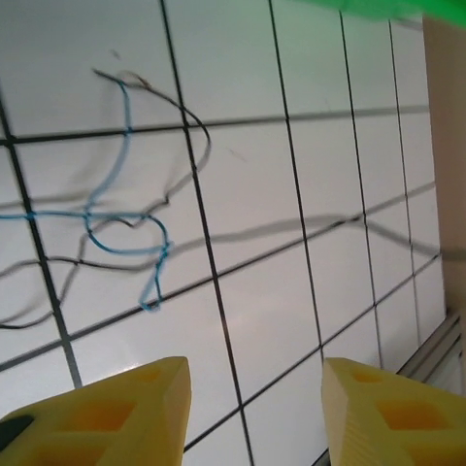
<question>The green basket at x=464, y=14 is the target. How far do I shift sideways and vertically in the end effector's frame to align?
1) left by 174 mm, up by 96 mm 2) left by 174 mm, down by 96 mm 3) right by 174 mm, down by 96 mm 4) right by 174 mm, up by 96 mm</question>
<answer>4) right by 174 mm, up by 96 mm</answer>
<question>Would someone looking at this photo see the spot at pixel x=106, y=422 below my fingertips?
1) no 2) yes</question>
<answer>2) yes</answer>
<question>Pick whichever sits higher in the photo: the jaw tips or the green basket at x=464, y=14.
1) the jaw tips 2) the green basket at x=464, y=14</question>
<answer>2) the green basket at x=464, y=14</answer>
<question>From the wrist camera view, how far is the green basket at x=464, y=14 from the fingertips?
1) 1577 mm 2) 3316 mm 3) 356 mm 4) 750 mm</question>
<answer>3) 356 mm</answer>
